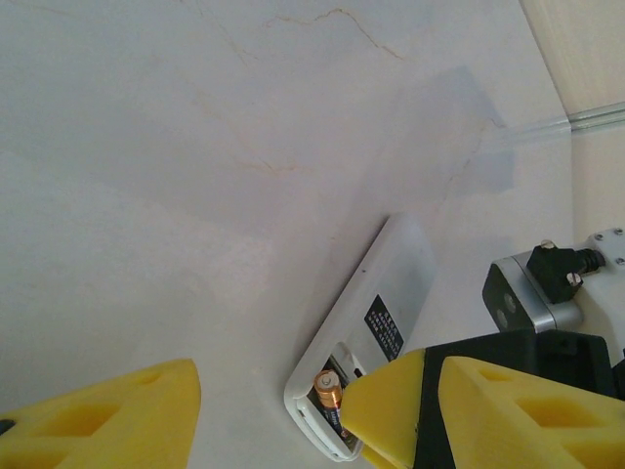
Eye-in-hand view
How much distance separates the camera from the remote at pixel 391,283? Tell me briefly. The remote at pixel 391,283 appears at a camera distance of 7.9 in.
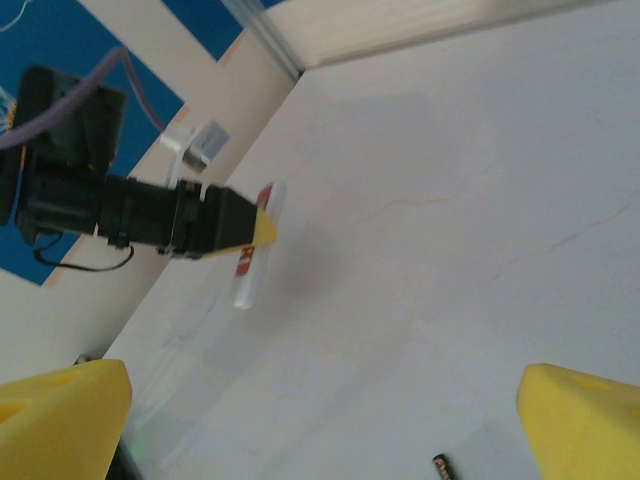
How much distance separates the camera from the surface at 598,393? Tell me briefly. The surface at 598,393 appears at a camera distance of 2.9 in.
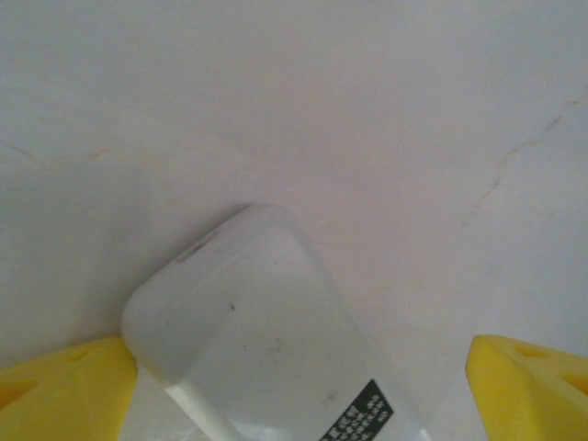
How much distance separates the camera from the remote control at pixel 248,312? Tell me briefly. The remote control at pixel 248,312 appears at a camera distance of 3.6 in.
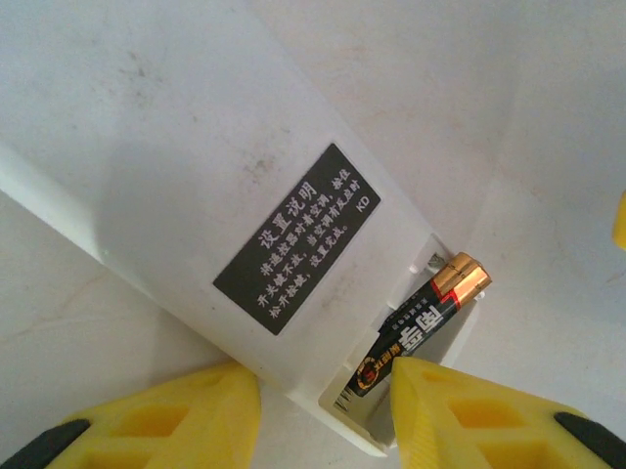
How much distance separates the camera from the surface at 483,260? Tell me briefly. The surface at 483,260 appears at a camera distance of 5.0 in.
